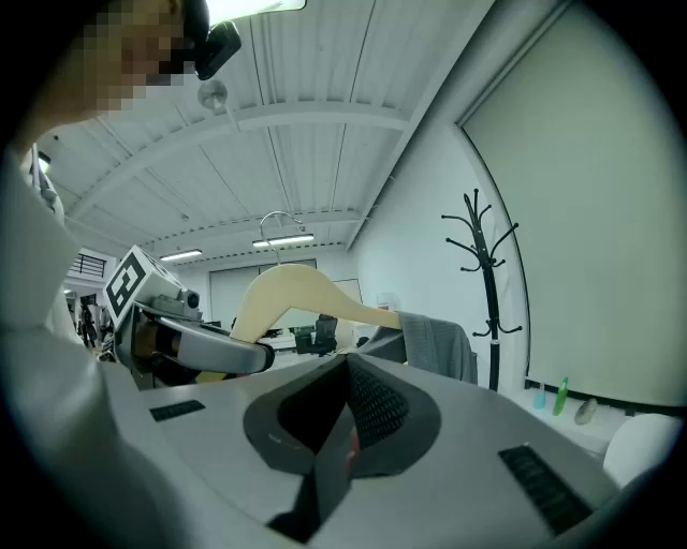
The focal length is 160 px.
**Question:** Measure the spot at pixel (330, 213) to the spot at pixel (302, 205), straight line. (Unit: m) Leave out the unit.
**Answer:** 0.54

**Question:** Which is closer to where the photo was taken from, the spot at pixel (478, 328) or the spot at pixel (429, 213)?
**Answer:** spot at pixel (478, 328)

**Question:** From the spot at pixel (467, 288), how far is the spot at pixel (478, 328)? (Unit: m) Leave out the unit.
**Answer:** 0.31

